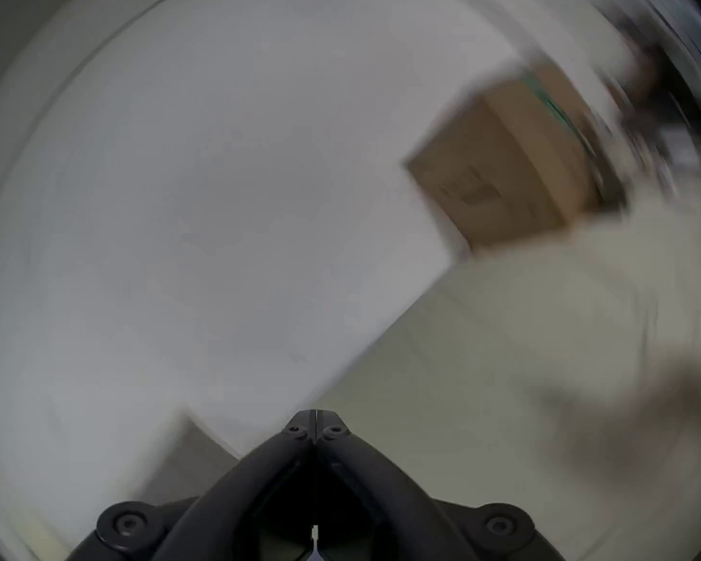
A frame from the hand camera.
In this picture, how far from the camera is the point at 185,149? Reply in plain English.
It's about 98.2 cm away.
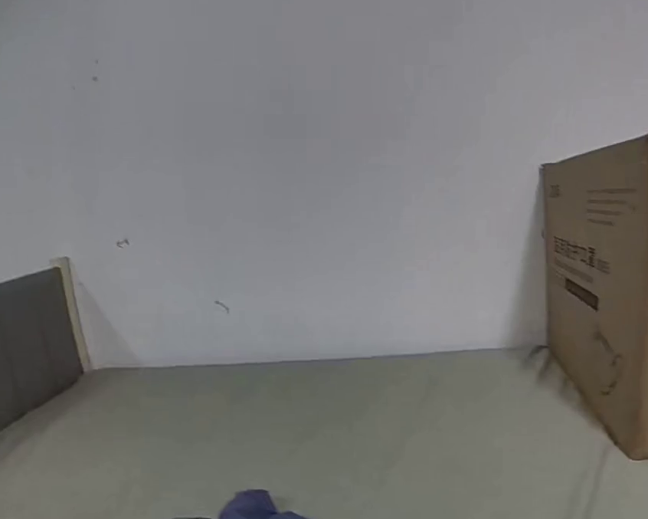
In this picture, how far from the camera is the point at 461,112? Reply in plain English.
It's about 104.6 cm away.
